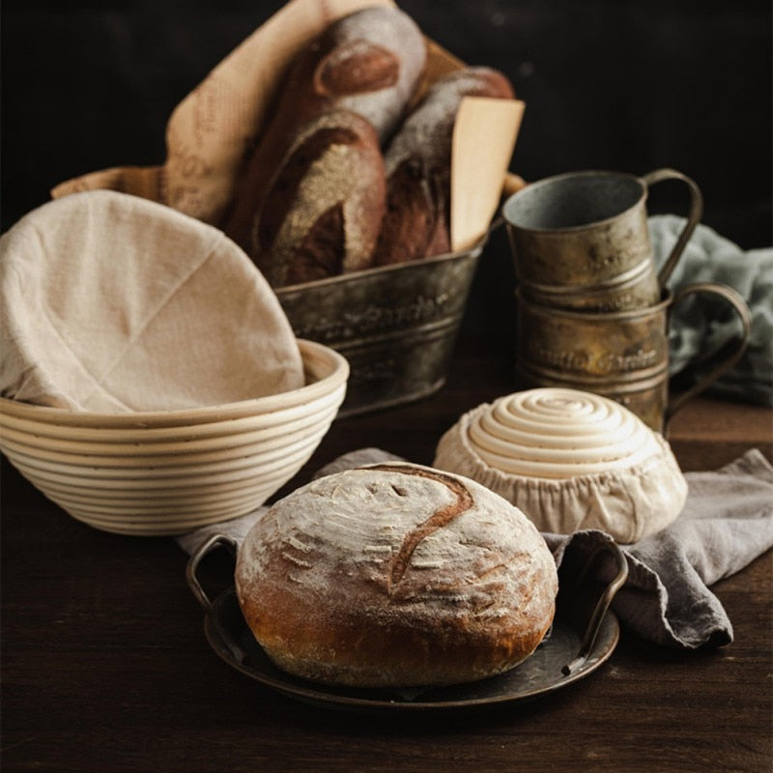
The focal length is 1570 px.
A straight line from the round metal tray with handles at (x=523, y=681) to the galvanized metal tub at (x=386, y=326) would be fifty-five centimetres long.
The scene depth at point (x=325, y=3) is one hundred fifty-nine centimetres.
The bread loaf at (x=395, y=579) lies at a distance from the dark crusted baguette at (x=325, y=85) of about seventy-one centimetres.
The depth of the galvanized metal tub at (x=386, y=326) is one hundred forty-three centimetres.
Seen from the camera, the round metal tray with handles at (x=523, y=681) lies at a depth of ninety-three centimetres.
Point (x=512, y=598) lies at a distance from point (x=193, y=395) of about thirty-four centimetres.
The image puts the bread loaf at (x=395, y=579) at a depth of ninety-two centimetres.
